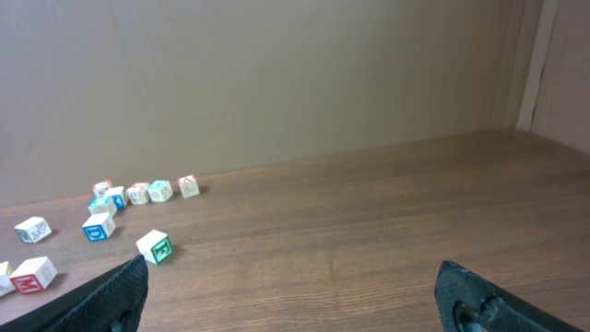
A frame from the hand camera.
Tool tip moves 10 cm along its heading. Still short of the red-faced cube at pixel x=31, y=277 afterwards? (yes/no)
Yes.
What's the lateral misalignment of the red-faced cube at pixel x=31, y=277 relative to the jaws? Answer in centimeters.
Left 32.7 cm.
